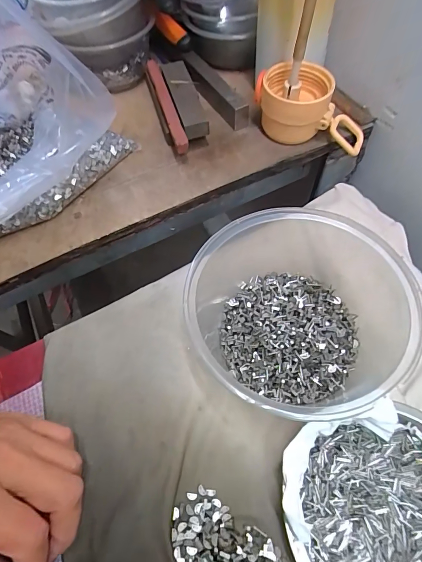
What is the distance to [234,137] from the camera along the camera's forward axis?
35.7 centimetres

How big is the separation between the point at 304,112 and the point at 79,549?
36.7 centimetres

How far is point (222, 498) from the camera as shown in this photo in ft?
0.72

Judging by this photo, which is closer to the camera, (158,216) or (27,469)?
(27,469)

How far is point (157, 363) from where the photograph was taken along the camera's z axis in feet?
0.88

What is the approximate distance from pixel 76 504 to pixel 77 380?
3.53 inches

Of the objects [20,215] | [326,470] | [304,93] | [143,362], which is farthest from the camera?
[304,93]

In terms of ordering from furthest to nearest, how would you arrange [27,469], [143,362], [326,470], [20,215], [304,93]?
[304,93] → [20,215] → [143,362] → [326,470] → [27,469]

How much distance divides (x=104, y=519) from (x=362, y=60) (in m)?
0.47

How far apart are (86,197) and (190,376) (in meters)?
0.19

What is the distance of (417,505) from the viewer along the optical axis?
0.21 meters

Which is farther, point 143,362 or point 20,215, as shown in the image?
point 20,215

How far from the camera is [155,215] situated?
312 mm

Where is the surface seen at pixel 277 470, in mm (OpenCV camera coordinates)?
(43, 123, 226)

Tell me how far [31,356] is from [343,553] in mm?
258

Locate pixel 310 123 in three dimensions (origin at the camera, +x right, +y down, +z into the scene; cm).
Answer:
(9.2, -14.6, 32.1)

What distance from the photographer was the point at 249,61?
402 millimetres

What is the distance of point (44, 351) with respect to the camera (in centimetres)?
28.7

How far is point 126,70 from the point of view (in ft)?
1.26

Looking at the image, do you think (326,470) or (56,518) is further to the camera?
(326,470)

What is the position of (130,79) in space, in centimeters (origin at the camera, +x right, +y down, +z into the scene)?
(-9.1, -22.9, 39.3)

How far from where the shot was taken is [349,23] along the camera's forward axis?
33.6 centimetres

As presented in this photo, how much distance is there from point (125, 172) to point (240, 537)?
0.31 metres
